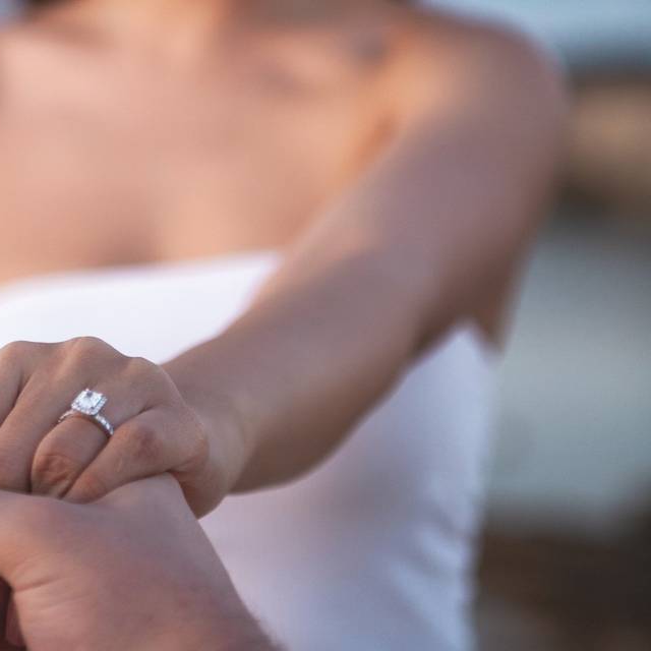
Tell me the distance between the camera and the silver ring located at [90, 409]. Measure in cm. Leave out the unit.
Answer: 68.5
